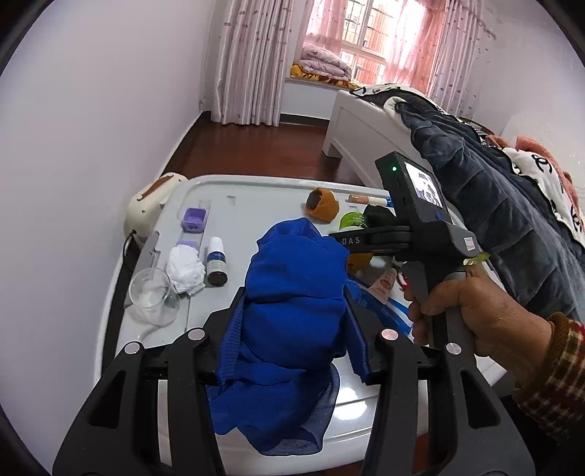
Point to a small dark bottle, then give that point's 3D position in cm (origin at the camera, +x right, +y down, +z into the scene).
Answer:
(217,262), at (-8.8, 2.8, 24.8)

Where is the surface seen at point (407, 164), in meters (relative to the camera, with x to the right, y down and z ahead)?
(0.111, -0.071, 0.193)

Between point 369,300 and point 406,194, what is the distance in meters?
0.133

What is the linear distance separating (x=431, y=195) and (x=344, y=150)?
115.1 centimetres

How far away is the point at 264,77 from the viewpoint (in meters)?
1.446

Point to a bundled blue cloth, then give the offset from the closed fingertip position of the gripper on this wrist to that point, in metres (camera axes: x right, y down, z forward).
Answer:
(292, 278), offset (-0.001, -0.014, -0.015)

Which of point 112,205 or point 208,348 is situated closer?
point 208,348

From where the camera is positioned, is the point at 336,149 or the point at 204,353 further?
the point at 336,149

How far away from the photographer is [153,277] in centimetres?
20.8

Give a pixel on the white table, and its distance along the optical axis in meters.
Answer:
(255, 190), 0.402 meters

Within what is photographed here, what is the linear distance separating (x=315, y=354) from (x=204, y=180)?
37.8 centimetres

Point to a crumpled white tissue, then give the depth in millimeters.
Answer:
(186, 269), 227 millimeters

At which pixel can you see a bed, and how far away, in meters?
(350, 128), 1.138 meters

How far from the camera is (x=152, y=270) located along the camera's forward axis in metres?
0.203

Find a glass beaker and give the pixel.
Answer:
[153, 294]

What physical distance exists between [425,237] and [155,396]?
182 mm

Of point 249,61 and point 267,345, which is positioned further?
point 249,61

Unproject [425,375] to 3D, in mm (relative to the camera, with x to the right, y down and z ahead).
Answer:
(49, 51, 62)

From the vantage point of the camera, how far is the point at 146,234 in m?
0.544

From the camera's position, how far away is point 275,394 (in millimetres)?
95

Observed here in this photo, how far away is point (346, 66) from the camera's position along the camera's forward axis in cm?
159.7

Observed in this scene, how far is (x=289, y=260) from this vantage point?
12.2 cm

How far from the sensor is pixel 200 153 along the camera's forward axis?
1.290 metres
